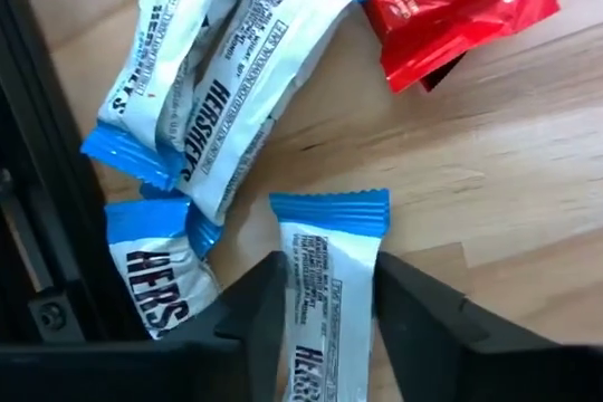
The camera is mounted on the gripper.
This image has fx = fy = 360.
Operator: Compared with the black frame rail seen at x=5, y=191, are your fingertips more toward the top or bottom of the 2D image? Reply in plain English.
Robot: The fingertips are closer to the bottom edge than the black frame rail seen at x=5, y=191.
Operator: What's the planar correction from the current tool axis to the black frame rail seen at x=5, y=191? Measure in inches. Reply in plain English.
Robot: To center the black frame rail seen at x=5, y=191 on the tool axis, the gripper moves 4.0 inches left and 0.8 inches up.
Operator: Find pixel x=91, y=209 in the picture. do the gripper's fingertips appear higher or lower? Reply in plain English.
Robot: The gripper's fingertips are lower in the picture.
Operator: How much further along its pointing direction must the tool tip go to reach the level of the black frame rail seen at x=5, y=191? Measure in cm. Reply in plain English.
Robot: The remaining forward travel before the fingers are even with the black frame rail seen at x=5, y=191 is 0.9 centimetres.
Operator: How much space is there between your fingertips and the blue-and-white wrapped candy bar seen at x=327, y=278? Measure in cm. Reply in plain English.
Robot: Measured from the fingertips, the blue-and-white wrapped candy bar seen at x=327, y=278 is 1.5 centimetres away.
